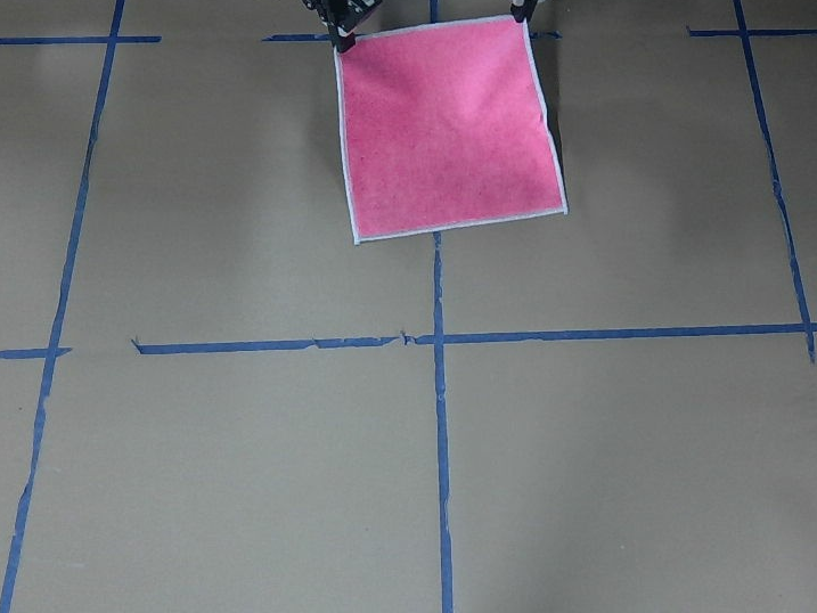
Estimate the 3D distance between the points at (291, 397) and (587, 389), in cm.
30.5
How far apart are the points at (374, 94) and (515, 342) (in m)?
0.321
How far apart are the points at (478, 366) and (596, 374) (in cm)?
12.4
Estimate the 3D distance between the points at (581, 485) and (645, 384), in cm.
12.5
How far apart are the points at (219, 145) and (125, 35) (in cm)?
20.1
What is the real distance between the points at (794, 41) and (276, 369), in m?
0.755
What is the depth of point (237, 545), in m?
0.745
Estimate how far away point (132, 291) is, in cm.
84.1
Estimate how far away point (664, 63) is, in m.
0.996
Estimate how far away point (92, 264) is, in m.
0.850
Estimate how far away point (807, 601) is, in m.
0.741
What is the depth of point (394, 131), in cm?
91.6
